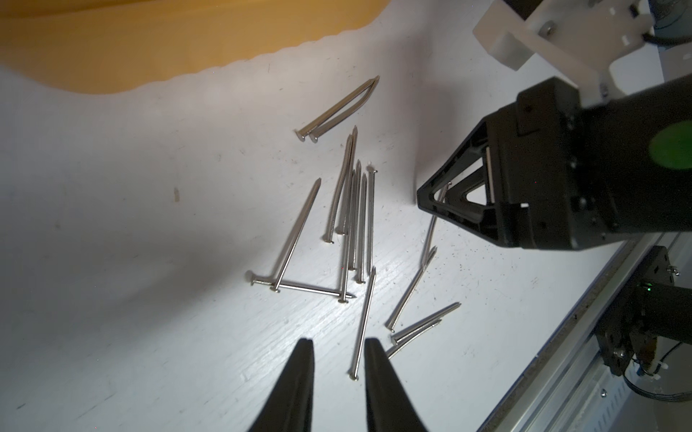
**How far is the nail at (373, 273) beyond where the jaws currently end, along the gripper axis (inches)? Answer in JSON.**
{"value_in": 3.2}

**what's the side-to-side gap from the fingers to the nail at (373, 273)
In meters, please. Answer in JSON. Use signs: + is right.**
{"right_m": 0.023}

